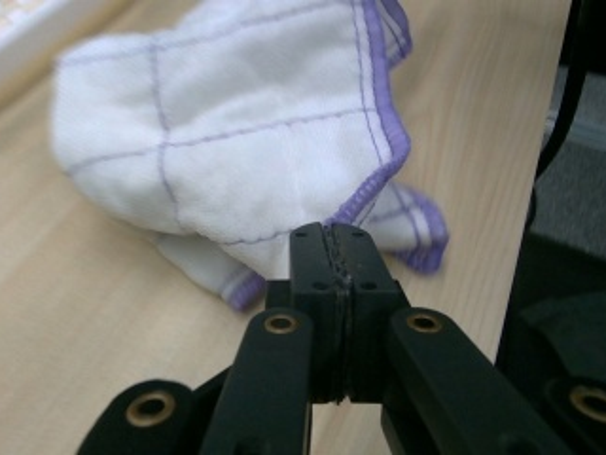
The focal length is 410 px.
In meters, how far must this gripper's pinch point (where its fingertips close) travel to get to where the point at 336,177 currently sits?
0.040

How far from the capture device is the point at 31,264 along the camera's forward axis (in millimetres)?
169

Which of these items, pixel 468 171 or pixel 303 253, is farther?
pixel 468 171

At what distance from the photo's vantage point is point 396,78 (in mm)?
246

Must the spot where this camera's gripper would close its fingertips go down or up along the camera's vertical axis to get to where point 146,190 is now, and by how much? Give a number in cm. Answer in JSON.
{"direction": "up", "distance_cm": 2.0}

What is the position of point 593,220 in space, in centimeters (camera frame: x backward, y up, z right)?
(-100.4, 1.6, 70.4)

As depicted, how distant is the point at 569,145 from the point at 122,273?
1276mm

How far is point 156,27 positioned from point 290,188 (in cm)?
18.8

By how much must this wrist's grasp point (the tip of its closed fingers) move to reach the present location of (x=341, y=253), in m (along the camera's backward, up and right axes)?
(0.022, 0.002, 0.002)

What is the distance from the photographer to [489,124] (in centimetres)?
23.0

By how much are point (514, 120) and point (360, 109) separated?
12.2 cm

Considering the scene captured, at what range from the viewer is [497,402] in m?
0.051

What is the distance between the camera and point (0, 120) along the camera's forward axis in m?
0.212

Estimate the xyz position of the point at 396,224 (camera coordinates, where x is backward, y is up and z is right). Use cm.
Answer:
(-16.4, 0.1, 3.7)

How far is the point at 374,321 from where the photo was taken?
0.247ft

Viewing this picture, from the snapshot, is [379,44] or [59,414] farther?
[379,44]

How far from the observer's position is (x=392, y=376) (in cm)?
7.3

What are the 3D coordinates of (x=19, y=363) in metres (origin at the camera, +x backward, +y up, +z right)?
(-0.148, -0.050, -0.104)

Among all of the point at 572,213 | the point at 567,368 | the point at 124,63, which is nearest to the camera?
the point at 124,63

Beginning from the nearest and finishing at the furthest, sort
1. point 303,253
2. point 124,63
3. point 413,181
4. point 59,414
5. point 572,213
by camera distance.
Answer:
1. point 303,253
2. point 59,414
3. point 124,63
4. point 413,181
5. point 572,213

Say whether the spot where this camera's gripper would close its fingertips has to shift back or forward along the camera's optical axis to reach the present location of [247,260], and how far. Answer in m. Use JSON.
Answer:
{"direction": "forward", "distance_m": 0.035}

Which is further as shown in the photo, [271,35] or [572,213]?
[572,213]

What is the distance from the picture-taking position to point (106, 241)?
0.581 feet

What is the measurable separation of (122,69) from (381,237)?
12.3cm

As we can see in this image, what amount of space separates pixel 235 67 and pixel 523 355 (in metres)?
0.246

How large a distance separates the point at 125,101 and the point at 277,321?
0.414ft

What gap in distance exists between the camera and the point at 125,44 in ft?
0.531
